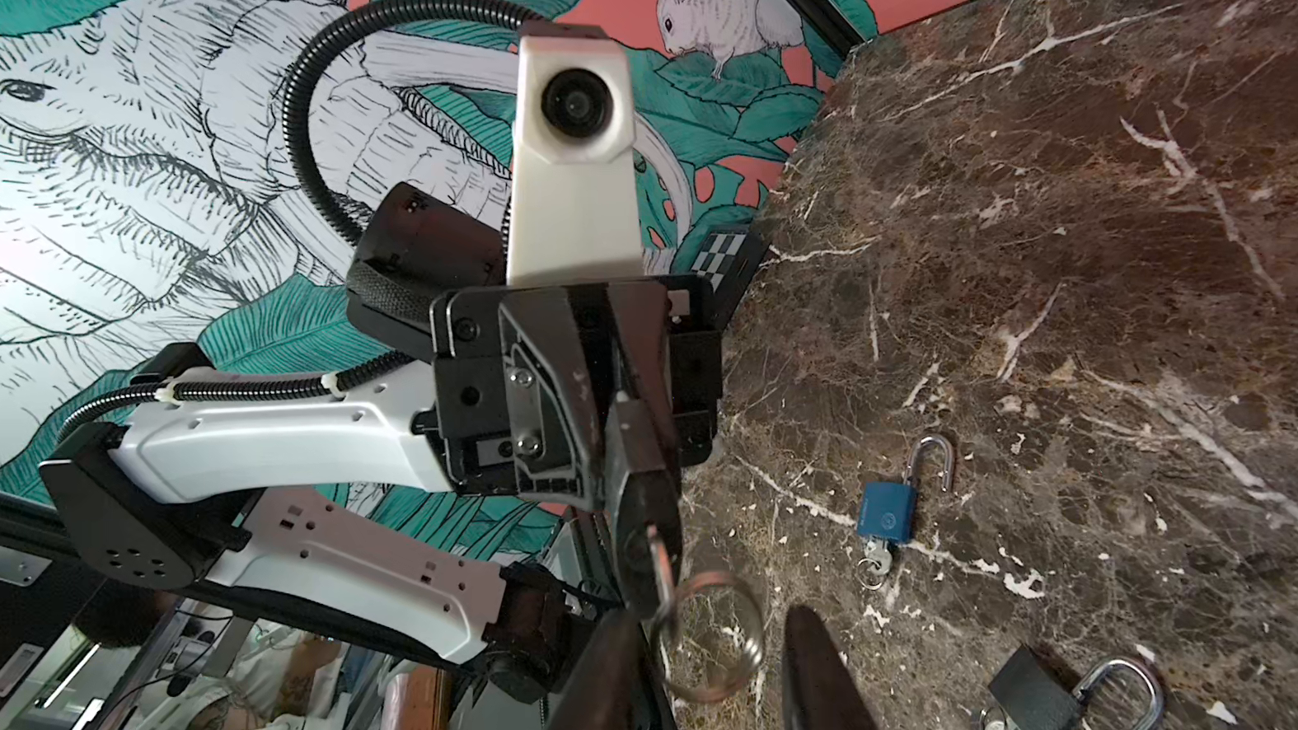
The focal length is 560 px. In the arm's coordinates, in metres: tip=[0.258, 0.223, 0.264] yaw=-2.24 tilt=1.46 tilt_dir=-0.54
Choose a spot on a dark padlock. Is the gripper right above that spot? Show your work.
Dark padlock: pixel (646, 514)
Where the gripper would land: below the image
Error right in the image ~ 0.000 m
Error up in the image ~ 0.018 m
Image right, in the arm's axes = (cos(yaw), sin(yaw)) = (cos(-2.24), sin(-2.24)) = (-0.620, -0.784)
Image up, in the arm's axes = (-sin(yaw), cos(yaw)) = (0.784, -0.620)
Move = error right * image right + error up * image up = 0.000 * (-0.620, -0.784) + 0.018 * (0.784, -0.620) = (0.014, -0.011) m
Target = tip + move = (0.258, 0.223) + (0.014, -0.011) = (0.272, 0.212) m
Length of the move = sqrt(0.014**2 + (-0.011)**2) = 0.018 m
Lined up (within 0.02 m)? 0.018 < 0.02, so yes
